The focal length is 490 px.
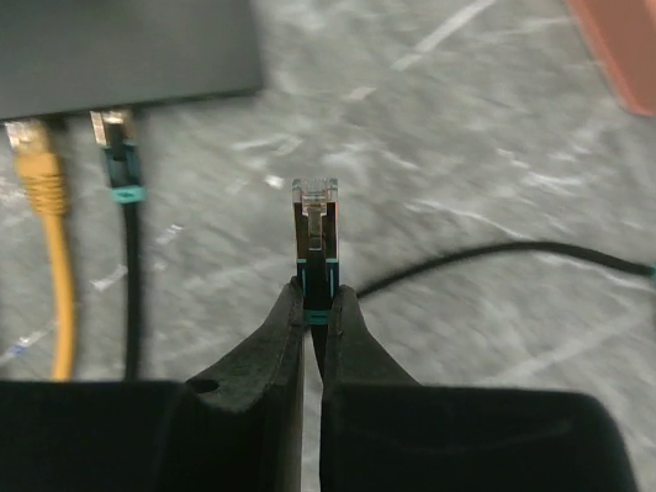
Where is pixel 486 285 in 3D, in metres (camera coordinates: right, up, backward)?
(0.085, -0.021, -0.259)

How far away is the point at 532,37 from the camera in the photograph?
239 mm

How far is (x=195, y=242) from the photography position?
210 millimetres

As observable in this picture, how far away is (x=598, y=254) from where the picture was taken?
0.913 ft

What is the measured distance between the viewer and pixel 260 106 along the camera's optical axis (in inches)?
8.15

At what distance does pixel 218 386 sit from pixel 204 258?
14.4 cm

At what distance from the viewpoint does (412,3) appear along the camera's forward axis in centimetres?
21.8

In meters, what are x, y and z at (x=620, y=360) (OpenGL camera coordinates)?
(0.185, -0.072, -0.301)

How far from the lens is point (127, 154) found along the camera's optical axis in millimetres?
182

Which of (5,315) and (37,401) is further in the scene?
(5,315)

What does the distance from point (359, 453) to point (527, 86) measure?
25.3 centimetres

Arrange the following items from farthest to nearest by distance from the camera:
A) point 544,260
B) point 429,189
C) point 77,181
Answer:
1. point 544,260
2. point 429,189
3. point 77,181

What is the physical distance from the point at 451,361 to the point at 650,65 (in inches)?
7.12

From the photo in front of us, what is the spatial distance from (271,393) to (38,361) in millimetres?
173

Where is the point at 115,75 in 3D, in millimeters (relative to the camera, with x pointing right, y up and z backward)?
(-73, 58, -166)

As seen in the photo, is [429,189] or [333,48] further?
[429,189]

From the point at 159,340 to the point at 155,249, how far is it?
0.041 meters

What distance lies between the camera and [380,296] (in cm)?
24.1

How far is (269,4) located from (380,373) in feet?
0.568

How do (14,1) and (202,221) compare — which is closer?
(14,1)

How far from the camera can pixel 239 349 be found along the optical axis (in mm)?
94

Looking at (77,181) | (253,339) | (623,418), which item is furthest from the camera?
(623,418)

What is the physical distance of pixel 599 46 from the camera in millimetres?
247
